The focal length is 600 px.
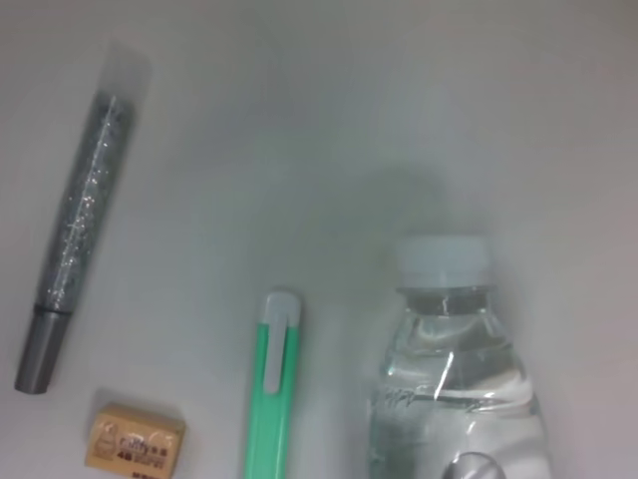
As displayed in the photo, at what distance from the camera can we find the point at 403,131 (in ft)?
0.759

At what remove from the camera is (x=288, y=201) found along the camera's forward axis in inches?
9.15

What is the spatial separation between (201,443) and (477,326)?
0.114 m

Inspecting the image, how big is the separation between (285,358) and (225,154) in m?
0.081

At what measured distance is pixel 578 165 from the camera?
0.231 metres

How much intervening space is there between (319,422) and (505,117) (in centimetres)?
13.7

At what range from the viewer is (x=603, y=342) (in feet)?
0.763

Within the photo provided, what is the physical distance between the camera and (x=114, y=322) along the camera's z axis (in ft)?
0.769

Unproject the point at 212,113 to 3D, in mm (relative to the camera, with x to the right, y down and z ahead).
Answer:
(-43, -49, 232)

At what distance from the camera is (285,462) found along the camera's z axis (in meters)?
0.234

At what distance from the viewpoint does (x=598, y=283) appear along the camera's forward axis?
23.2cm

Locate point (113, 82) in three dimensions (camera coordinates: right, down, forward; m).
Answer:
(-0.081, -0.060, 0.232)

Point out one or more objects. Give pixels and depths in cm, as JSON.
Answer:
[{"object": "green art knife", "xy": [268, 394], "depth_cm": 22.8}, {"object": "grey glitter glue", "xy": [74, 226], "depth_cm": 22.6}, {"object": "eraser", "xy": [134, 437], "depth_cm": 22.7}]

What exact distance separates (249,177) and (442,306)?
0.087 meters

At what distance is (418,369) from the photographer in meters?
0.210
